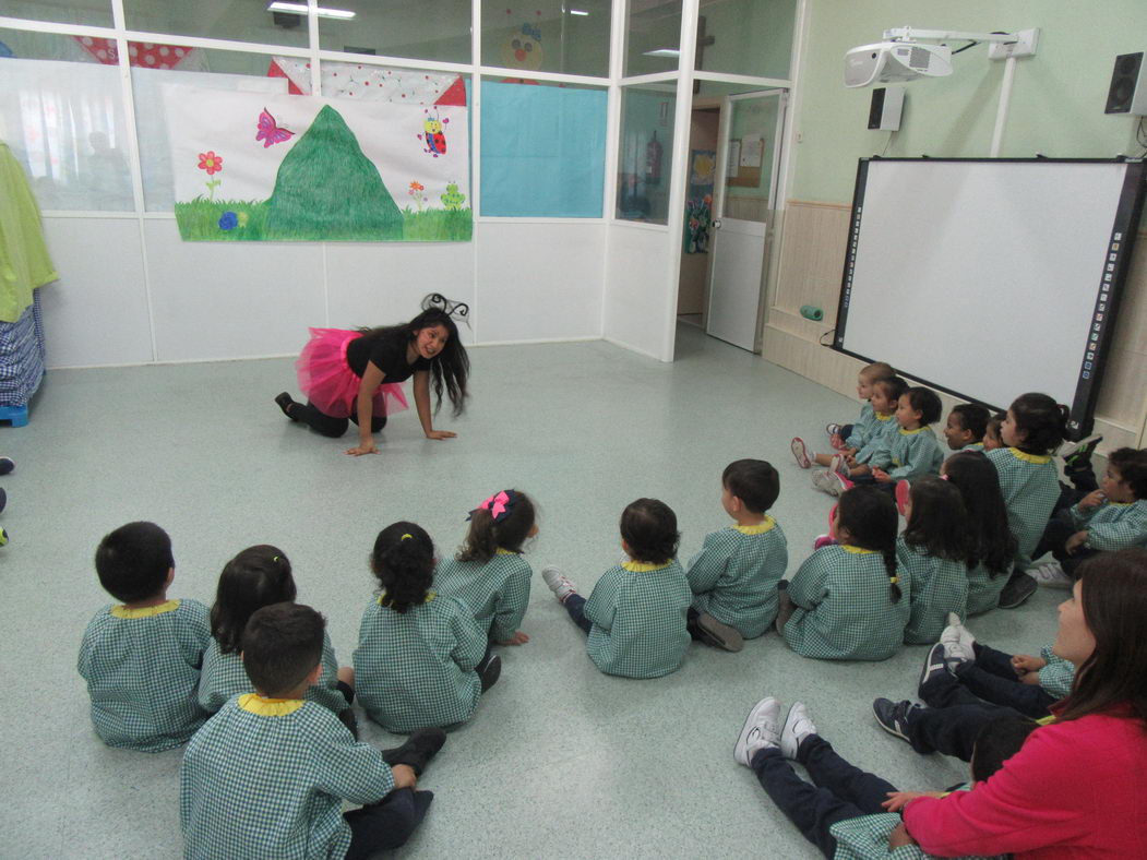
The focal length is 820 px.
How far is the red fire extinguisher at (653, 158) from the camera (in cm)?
586.3
